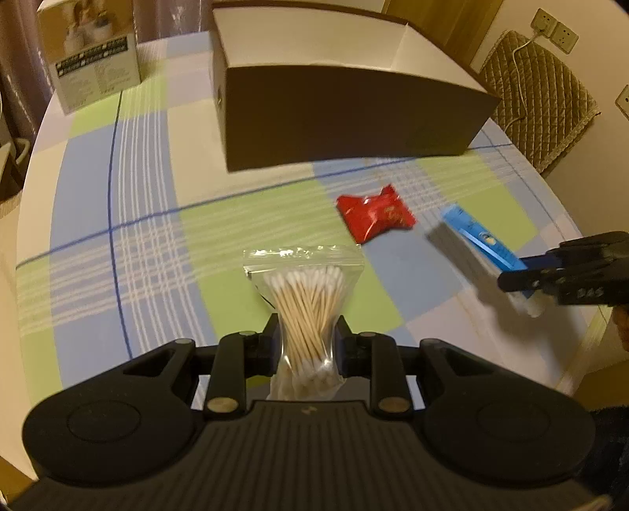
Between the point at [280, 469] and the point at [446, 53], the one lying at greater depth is the point at [446, 53].
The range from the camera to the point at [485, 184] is 368 millimetres.
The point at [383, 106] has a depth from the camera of 265 millimetres.
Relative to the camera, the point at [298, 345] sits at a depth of 136 millimetres.
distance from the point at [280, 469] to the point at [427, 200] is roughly 333 millimetres
